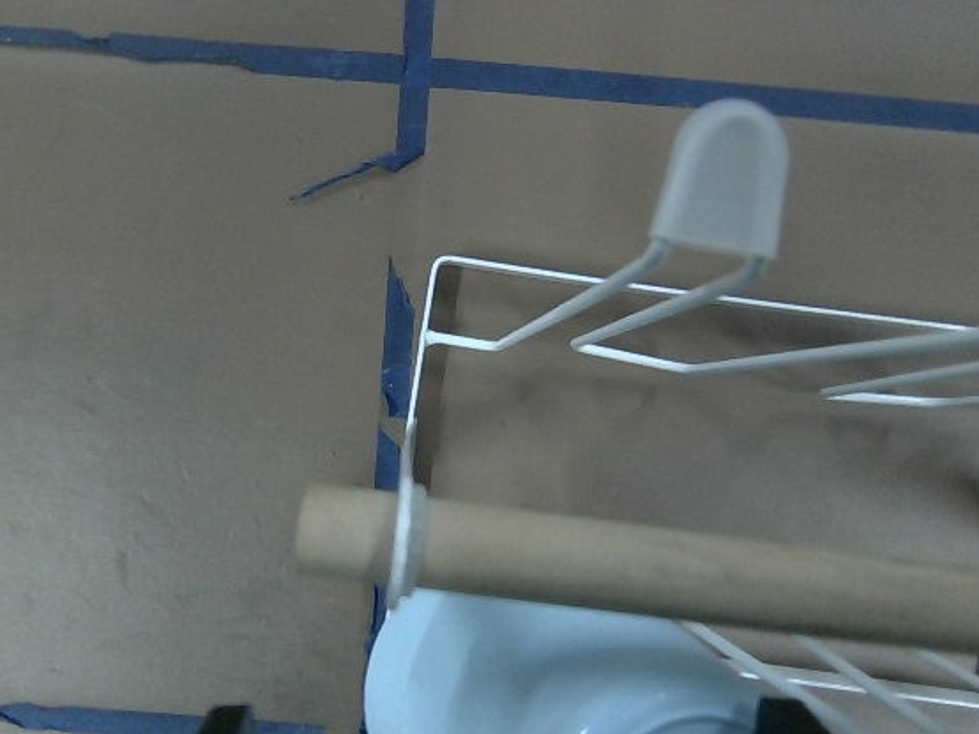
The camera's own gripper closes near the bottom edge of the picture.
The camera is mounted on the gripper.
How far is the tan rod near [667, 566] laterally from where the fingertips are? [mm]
20 mm right

